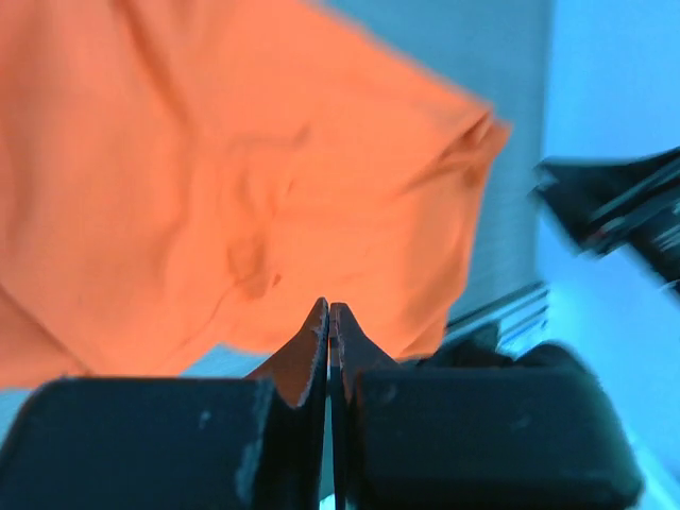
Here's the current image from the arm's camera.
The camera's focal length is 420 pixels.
1. find the forward offset of the orange cloth at x=214, y=159 from the fingertips along the gripper's axis
Measure in inches. Digits only.
5.4
2. Which way must you shift to be aligned with the orange cloth at x=214, y=159: left or right?
left
